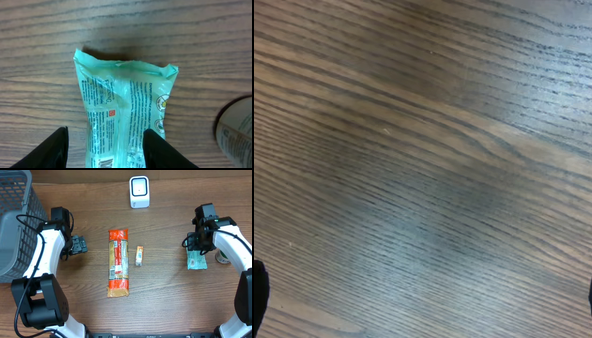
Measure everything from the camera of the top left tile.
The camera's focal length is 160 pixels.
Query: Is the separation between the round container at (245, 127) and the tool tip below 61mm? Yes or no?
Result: No.
